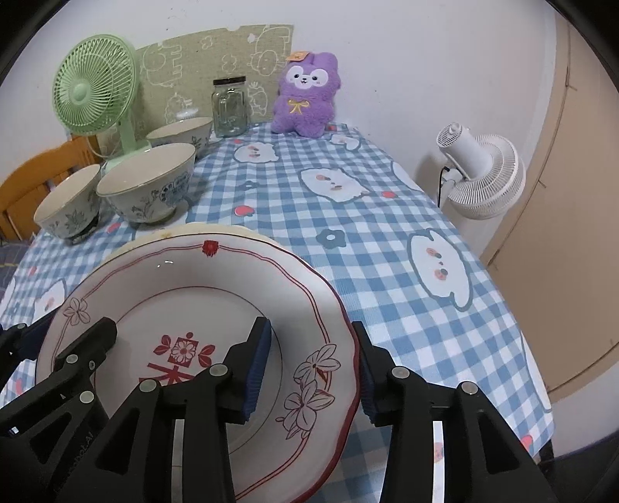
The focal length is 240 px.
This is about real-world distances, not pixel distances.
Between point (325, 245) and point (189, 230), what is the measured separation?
0.399 ft

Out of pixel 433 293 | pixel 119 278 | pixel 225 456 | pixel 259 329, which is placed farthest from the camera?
pixel 433 293

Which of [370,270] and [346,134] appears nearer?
[370,270]

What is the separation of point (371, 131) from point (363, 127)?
1.13 inches

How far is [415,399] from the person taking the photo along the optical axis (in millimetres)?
61

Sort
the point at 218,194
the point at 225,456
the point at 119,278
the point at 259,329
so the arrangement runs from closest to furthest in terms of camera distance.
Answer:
the point at 225,456
the point at 259,329
the point at 119,278
the point at 218,194

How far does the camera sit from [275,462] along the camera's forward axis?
0.067m

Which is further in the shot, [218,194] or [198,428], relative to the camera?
[218,194]

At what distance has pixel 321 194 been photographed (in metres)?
0.288

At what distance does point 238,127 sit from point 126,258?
1.391ft

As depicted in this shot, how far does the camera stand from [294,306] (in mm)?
123

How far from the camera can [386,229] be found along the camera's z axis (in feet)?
0.813

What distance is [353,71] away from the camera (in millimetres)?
443

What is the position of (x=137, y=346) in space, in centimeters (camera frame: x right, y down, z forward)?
(-10.8, 5.1, 11.7)

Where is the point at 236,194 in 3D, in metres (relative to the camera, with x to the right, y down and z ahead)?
(-0.088, -0.089, 0.279)

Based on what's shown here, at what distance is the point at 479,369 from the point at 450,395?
0.385 feet

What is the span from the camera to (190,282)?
15.0 cm

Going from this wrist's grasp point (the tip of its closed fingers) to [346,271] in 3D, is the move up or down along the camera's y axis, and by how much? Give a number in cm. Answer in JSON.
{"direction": "up", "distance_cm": 3.2}

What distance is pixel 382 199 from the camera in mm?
292

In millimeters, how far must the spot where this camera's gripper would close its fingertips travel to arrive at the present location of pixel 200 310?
71

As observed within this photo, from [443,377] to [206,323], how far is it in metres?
0.168

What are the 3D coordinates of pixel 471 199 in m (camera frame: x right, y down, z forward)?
(0.436, -0.178, 0.507)

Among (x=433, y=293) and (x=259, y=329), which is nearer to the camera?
(x=259, y=329)

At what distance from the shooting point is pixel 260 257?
0.468 feet

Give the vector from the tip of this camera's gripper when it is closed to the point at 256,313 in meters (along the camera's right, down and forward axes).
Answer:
(-0.032, -0.008, 0.010)

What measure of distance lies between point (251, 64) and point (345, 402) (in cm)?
62.9

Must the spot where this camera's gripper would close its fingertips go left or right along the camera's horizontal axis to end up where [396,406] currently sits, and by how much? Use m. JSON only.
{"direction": "right", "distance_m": 0.028}
